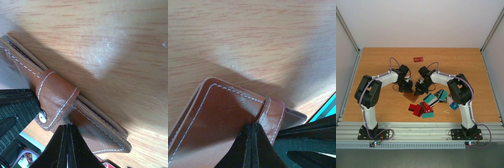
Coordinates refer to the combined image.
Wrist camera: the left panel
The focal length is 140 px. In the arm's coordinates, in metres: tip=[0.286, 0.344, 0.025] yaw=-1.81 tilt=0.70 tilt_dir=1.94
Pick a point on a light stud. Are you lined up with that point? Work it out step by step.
Light stud: at (42, 117)
Where the gripper would land if lowered straight down: (80, 114)
Offset right in the image ≈ -0.016 m
Offset up in the image ≈ 0.011 m (measured parallel to the ground, though from here the point appears below the landing spot)
Image right, in the arm's axes = (cos(yaw), sin(yaw)) = (cos(-1.81), sin(-1.81)) = (-0.237, -0.972)
Image up, in the arm's axes = (-sin(yaw), cos(yaw)) = (0.972, -0.237)
Move = offset right × image right + offset up × image up = -0.016 × (-0.237, -0.972) + 0.011 × (0.972, -0.237) = (0.014, 0.013) m
Target = tip + move = (0.286, 0.344) + (0.014, 0.013) = (0.300, 0.357) m
Length of the move = √(0.014² + 0.013²) = 0.019 m
Lined up (within 0.02 m)? 0.019 < 0.02, so yes
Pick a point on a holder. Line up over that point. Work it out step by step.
Holder: at (95, 119)
Where the gripper would land if lowered straight down: (80, 114)
Offset right in the image ≈ 0.015 m
Offset up in the image ≈ 0.025 m (measured parallel to the ground, though from here the point appears below the landing spot)
Image right, in the arm's axes = (cos(yaw), sin(yaw)) = (cos(-1.81), sin(-1.81)) = (-0.237, -0.972)
Image up, in the arm's axes = (-sin(yaw), cos(yaw)) = (0.972, -0.237)
Move = offset right × image right + offset up × image up = 0.015 × (-0.237, -0.972) + 0.025 × (0.972, -0.237) = (0.021, -0.021) m
Target = tip + move = (0.286, 0.344) + (0.021, -0.021) = (0.307, 0.323) m
Length of the move = √(0.021² + (-0.021)²) = 0.030 m
Lined up already (within 0.02 m)? 0.030 ≥ 0.02, so no
